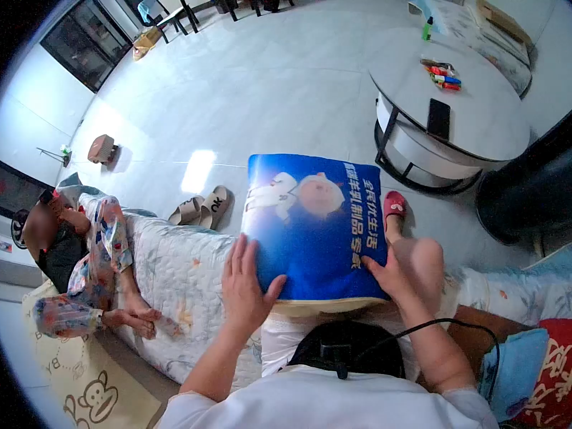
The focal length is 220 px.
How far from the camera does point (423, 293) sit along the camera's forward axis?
0.392 m

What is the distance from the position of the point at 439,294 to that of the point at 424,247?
0.400 ft

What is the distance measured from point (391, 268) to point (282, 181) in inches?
10.49

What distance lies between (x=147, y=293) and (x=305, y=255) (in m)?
0.638

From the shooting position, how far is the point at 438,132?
505 mm

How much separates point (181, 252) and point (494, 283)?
94.2 centimetres

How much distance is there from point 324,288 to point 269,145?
912 mm

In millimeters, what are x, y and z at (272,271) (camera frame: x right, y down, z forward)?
(-24, 91, 346)

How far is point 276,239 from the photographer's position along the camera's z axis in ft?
1.201

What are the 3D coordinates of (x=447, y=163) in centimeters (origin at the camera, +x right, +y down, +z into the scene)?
(60.9, -20.3, 65.8)

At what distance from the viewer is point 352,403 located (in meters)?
0.168

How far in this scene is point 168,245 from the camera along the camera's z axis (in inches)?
25.07

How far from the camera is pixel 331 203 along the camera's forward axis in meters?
0.404

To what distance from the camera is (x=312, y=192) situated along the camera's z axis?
40.8 cm

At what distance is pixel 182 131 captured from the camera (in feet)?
4.061

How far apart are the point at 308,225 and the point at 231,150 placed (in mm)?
880

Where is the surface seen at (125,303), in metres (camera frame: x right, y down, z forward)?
(-0.614, 0.316, 0.608)

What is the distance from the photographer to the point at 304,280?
13.49 inches

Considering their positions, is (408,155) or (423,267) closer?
(423,267)
